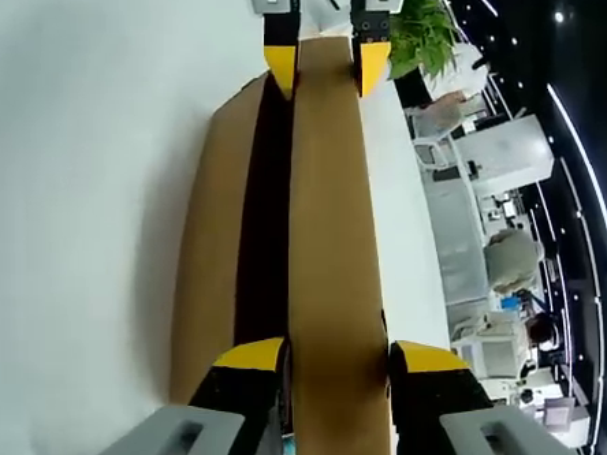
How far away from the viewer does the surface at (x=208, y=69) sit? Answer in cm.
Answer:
30.3 centimetres
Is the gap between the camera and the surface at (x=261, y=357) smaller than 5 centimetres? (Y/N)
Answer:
N
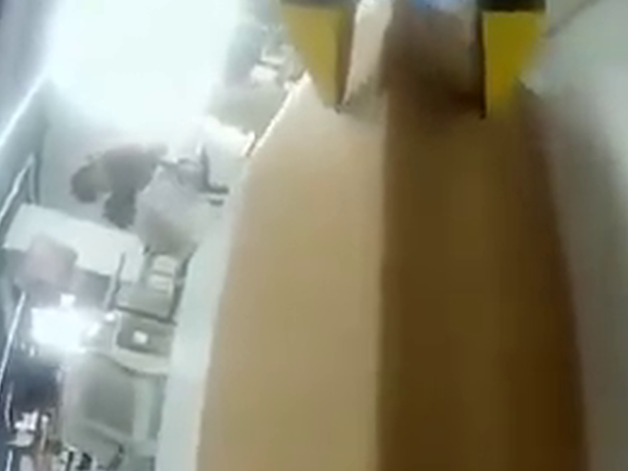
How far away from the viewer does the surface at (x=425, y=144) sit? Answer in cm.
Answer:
15.5 centimetres
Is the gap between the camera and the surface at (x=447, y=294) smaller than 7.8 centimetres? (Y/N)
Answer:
N
